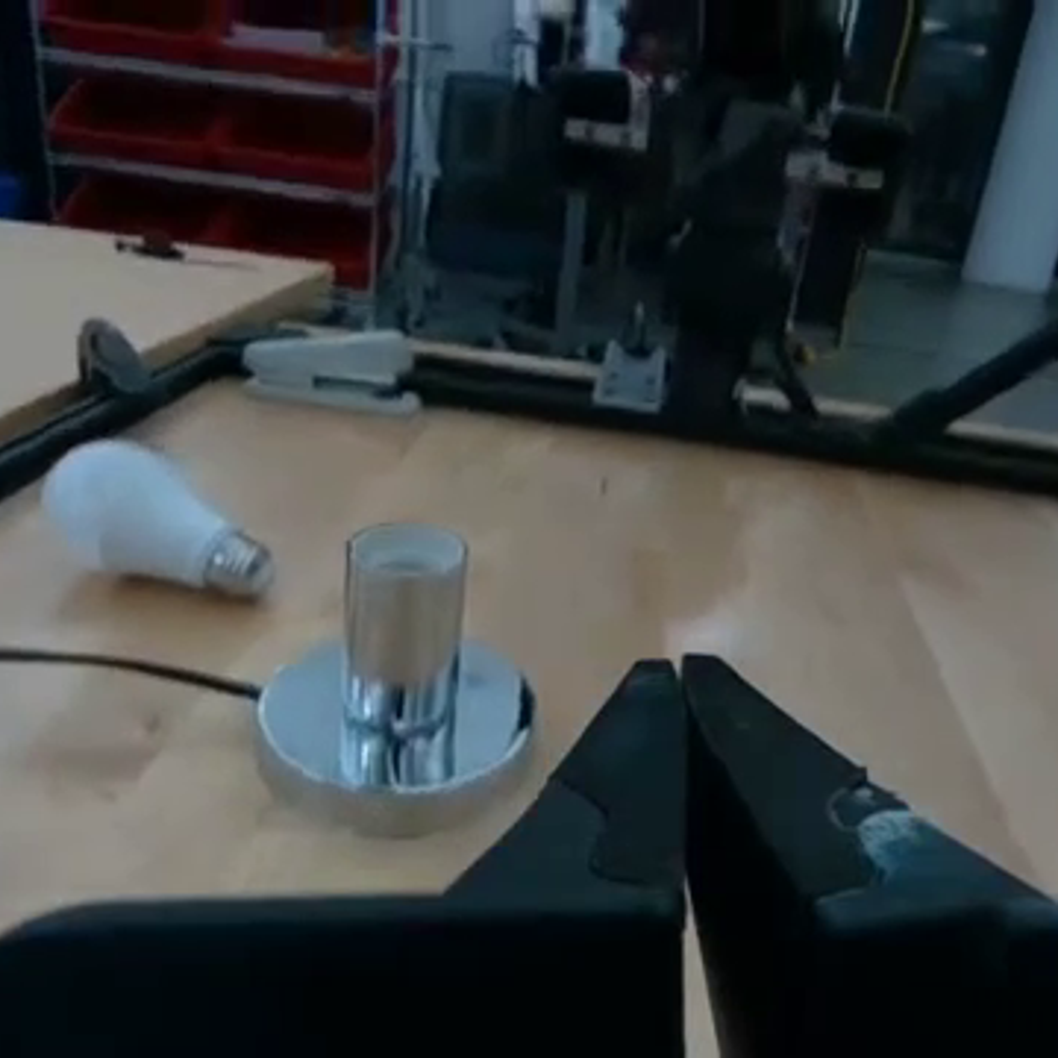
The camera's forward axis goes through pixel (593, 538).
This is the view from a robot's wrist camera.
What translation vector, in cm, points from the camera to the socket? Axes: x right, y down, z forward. (-6.3, 5.0, 31.3)
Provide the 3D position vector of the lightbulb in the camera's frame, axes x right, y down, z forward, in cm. (-19.4, -0.9, 41.0)
